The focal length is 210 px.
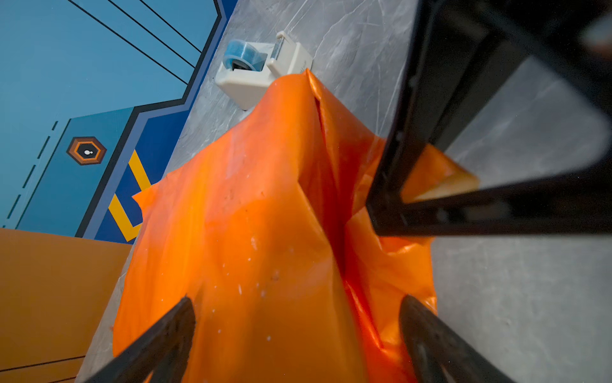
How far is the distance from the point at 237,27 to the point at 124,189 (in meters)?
0.362

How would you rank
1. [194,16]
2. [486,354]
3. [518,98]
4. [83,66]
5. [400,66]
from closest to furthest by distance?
[486,354]
[518,98]
[400,66]
[83,66]
[194,16]

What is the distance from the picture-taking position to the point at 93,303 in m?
0.394

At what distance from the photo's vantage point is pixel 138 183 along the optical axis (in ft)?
1.361

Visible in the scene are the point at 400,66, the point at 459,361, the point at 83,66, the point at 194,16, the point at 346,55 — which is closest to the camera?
the point at 459,361

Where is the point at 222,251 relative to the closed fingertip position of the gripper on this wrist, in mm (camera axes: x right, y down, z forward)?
(-36, -23, 5)

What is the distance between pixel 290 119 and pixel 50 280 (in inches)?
20.00

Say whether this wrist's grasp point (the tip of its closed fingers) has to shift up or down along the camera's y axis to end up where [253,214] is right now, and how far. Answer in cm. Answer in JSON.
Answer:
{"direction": "up", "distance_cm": 4.0}

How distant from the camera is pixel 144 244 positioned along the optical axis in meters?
0.177

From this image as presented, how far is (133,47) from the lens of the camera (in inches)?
14.90

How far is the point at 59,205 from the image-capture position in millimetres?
344

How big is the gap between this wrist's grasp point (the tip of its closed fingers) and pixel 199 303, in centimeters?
4.7

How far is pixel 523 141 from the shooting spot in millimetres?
114

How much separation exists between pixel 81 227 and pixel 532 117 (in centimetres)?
56.6

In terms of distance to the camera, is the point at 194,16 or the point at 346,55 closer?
the point at 346,55

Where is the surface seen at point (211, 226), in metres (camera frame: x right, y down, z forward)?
(-0.047, 0.019, 0.114)

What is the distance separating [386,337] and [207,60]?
54.8cm

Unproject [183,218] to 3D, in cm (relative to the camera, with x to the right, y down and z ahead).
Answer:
(-7.9, 2.0, 14.7)

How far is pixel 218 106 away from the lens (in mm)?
359

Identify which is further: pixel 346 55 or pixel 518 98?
pixel 346 55

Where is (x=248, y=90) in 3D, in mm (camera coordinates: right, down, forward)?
(-60, -107, 254)

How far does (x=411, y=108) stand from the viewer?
0.059 metres

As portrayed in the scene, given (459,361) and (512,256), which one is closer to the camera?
(459,361)

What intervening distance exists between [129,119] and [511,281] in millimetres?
526

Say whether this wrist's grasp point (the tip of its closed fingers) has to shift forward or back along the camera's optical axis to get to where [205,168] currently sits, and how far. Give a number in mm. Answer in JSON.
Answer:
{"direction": "forward", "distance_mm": 54}

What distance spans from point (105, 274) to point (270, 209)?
1.624ft

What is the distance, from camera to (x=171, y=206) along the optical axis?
0.167 metres
